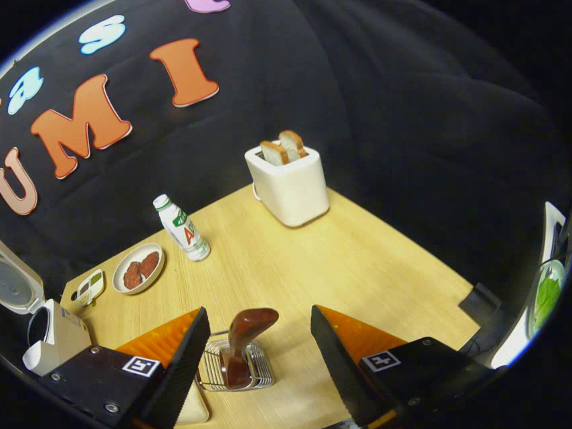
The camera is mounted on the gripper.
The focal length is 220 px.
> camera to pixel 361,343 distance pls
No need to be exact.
89 millimeters.
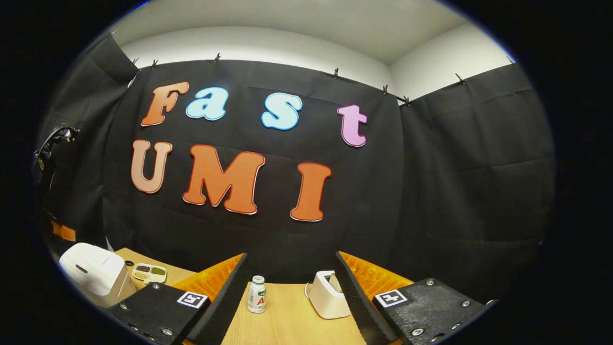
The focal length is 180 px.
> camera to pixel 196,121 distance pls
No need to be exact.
723 millimeters.
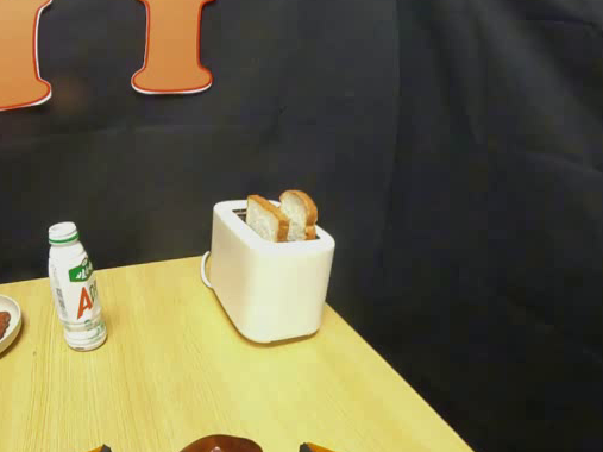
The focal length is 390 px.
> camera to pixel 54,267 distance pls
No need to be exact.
389 millimeters.
